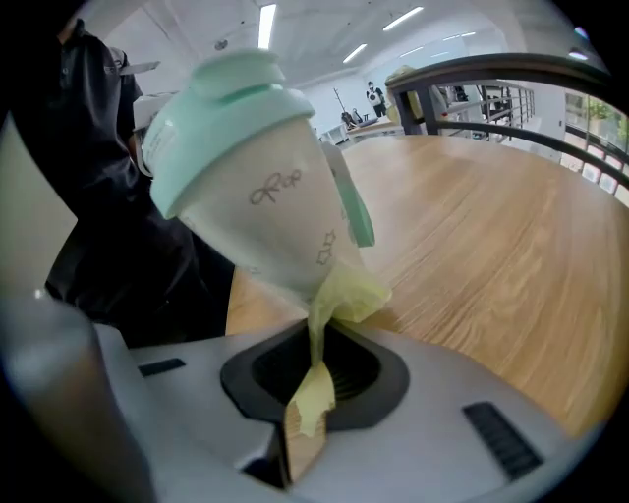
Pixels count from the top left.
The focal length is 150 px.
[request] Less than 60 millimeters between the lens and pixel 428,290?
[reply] no
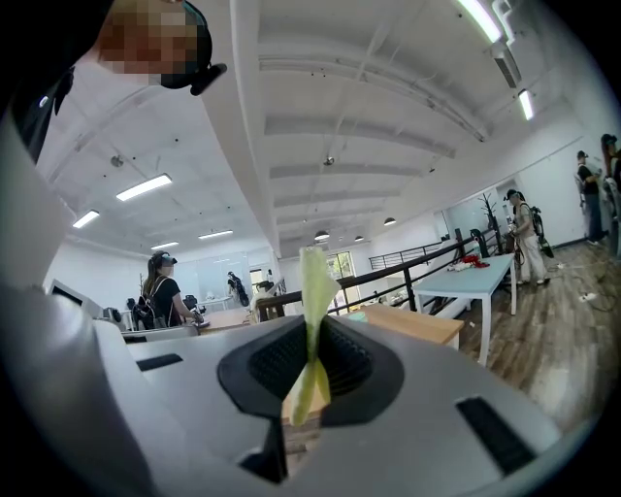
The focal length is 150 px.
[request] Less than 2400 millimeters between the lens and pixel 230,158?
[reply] yes
